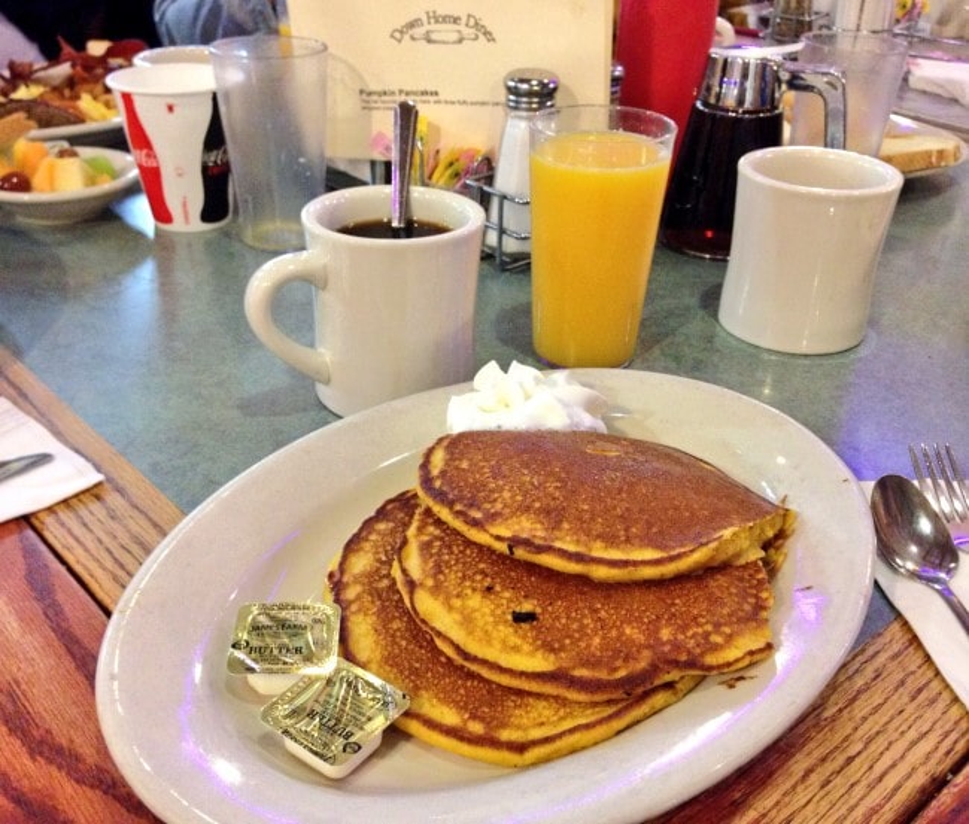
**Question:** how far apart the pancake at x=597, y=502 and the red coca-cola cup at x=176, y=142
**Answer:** Going straight from the pancake at x=597, y=502 to the red coca-cola cup at x=176, y=142 covers 16 inches.

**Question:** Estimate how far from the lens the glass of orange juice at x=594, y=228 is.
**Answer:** Measured from the camera, the glass of orange juice at x=594, y=228 is 27 inches away.

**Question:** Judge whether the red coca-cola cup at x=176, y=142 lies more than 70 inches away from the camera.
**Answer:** no

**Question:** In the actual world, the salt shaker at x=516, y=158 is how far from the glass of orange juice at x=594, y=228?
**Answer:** The salt shaker at x=516, y=158 and the glass of orange juice at x=594, y=228 are 5 inches apart.

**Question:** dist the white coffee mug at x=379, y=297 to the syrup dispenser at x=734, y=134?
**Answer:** A string stretched from the white coffee mug at x=379, y=297 to the syrup dispenser at x=734, y=134 would measure 11 inches.

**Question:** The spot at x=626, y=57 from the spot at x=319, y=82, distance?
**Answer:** The distance separating the spot at x=626, y=57 and the spot at x=319, y=82 is roughly 8 inches.

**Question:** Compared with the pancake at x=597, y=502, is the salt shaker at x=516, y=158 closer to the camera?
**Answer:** no

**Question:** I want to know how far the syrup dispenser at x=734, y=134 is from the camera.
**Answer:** From where the picture was taken, the syrup dispenser at x=734, y=134 is about 32 inches away.

